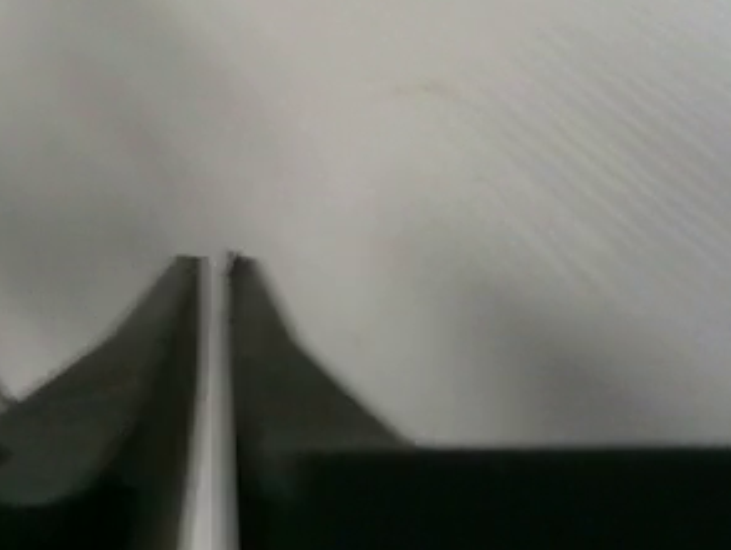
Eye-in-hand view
- Does the camera see the point at (590, 399) from a shorter distance than the point at (98, 180)?
A. No
B. Yes
- B. Yes
- Compute the norm of the vector from the point at (73, 68) to the point at (98, 180).
A. 20 millimeters
B. 41 millimeters
- B. 41 millimeters
- How far away does the point at (528, 36) sit from the point where this was shot?
A. 410 millimeters
B. 160 millimeters
C. 256 millimeters
- C. 256 millimeters
- What distance is the point at (364, 100) from the camera at?
A. 282 millimeters
B. 130 millimeters
- A. 282 millimeters
- The point at (269, 240) — depth?
A. 184 millimeters
B. 307 millimeters
- B. 307 millimeters
- How far do you reckon the point at (31, 257) is from the point at (528, 36)?
A. 208 millimeters
B. 813 millimeters
C. 516 millimeters
D. 328 millimeters
- A. 208 millimeters
- What distance separates the point at (364, 100) from the point at (590, 399)?
A. 102 millimeters
B. 144 millimeters
- A. 102 millimeters
- What's the distance from my viewpoint to the point at (31, 257)?
A. 362 millimeters
B. 891 millimeters
C. 568 millimeters
- A. 362 millimeters
